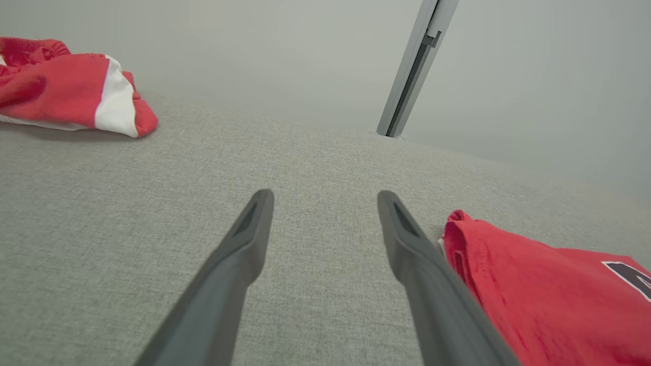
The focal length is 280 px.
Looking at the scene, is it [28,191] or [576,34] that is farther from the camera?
[576,34]

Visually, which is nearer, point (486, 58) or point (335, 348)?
point (335, 348)

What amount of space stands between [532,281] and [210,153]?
0.295m

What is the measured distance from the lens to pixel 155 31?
58.9 cm

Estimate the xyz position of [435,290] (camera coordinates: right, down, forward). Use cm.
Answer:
(2.7, 2.6, 6.7)

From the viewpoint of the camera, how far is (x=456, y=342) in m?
0.057

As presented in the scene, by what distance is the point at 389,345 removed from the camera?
16.6 centimetres

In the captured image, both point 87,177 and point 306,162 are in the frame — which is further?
point 306,162

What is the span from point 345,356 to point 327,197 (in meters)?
0.134

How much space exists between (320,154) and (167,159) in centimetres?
15.6

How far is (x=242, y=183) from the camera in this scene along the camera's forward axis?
0.836 feet

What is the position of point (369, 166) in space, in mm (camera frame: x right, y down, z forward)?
(52, -20, 325)

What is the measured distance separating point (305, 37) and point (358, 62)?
5.09 inches

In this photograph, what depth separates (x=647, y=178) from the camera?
805 mm

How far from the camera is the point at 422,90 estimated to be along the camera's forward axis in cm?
67.5

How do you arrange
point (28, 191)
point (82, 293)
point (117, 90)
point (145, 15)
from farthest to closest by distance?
point (145, 15)
point (117, 90)
point (28, 191)
point (82, 293)

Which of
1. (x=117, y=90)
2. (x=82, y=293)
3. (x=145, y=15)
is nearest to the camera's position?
(x=82, y=293)

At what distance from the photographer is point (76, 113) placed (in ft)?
0.810

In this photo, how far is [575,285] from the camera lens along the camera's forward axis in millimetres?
184

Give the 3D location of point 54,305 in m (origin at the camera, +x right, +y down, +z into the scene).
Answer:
(-0.147, 0.066, 0.149)

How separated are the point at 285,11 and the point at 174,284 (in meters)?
0.574

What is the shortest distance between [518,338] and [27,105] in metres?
0.422

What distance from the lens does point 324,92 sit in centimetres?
66.8
